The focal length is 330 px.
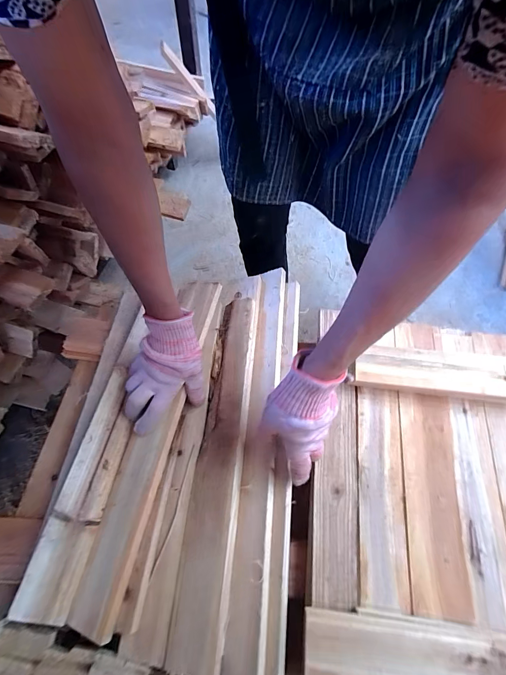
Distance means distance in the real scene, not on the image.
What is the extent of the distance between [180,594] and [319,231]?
3.484 feet

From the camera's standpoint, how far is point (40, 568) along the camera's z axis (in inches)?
14.91

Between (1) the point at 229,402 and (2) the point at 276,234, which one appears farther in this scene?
(2) the point at 276,234

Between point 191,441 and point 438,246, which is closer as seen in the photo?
point 438,246

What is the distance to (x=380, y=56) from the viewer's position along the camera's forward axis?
1.278 ft

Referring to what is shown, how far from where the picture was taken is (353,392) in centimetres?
51.6

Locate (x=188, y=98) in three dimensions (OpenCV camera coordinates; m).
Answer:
(-0.209, -0.772, 1.061)

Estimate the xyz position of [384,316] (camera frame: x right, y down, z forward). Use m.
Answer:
(0.120, -0.019, 0.303)

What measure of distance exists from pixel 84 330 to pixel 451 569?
65.5 centimetres

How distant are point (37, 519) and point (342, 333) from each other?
48.8 centimetres

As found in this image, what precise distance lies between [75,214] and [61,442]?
42.8 centimetres

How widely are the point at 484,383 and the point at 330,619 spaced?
0.375 m

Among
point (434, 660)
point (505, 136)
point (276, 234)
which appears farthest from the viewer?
point (276, 234)

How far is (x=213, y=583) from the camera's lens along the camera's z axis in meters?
0.382

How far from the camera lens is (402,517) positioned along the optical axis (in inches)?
17.25

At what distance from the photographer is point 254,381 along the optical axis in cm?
51.8

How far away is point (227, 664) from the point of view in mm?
360

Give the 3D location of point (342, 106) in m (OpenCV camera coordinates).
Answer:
(0.114, -0.294, 0.426)

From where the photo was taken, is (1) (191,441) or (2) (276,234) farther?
(2) (276,234)

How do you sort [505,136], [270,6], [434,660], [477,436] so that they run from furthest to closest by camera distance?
[477,436] → [270,6] → [434,660] → [505,136]

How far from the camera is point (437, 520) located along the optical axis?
43.5cm

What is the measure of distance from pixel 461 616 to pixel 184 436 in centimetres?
40.7

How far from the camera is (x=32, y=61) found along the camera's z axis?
25.3cm
